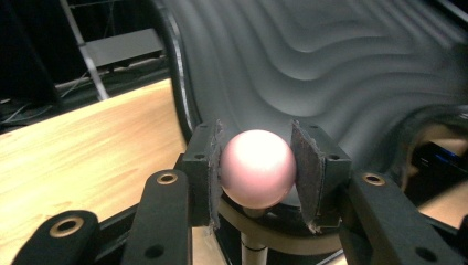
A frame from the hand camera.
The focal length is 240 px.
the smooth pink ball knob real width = 1.1 in
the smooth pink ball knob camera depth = 3.2 in
